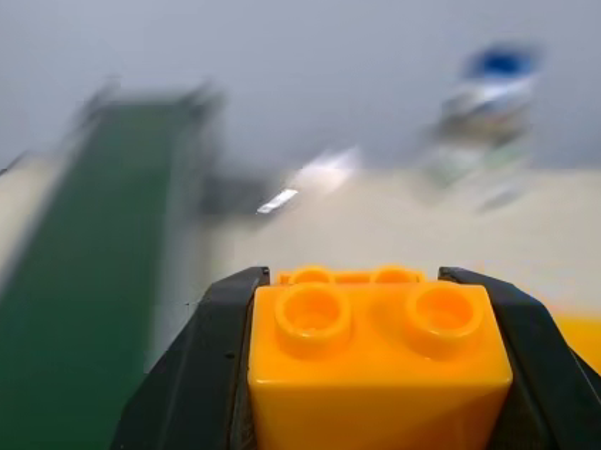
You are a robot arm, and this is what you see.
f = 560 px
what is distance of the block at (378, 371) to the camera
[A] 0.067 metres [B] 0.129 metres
[A]
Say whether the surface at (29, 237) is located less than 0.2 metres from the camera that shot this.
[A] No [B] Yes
[A]
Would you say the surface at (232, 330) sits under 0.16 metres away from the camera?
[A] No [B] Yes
[B]
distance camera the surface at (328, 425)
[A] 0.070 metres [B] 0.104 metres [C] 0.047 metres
[A]
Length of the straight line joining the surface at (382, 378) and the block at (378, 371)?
0.001 metres.
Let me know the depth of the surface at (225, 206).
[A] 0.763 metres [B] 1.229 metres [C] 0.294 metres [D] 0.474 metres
[D]
